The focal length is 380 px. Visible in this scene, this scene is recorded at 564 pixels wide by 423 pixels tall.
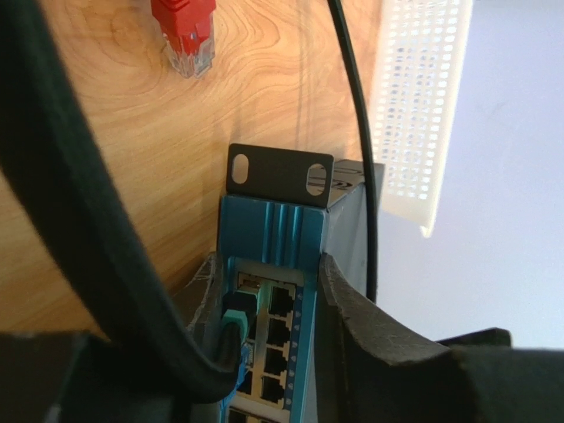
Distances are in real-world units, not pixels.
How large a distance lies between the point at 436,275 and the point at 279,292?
2.231 feet

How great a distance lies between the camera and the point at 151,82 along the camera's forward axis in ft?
0.336

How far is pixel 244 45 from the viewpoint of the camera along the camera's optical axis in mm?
151

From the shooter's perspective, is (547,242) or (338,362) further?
(547,242)

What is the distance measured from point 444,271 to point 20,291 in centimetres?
77.0

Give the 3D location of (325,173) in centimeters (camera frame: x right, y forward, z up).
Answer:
(1.7, 15.0, 1.5)

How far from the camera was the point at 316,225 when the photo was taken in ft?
0.455

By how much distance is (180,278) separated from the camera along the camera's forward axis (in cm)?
13.2

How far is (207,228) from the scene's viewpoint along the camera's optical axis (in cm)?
14.5

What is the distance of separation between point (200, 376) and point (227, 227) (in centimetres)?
8.9

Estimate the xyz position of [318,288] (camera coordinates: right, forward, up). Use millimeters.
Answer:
(10, 105, -21)

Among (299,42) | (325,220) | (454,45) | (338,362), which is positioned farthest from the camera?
(454,45)

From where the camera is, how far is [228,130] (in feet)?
0.490

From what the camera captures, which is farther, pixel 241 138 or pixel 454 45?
pixel 454 45

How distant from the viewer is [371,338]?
0.237 ft

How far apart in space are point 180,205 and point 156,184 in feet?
0.050

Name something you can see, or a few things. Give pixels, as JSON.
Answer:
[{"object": "teal plug", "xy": [235, 315]}]

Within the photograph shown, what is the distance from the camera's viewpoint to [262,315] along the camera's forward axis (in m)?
0.152
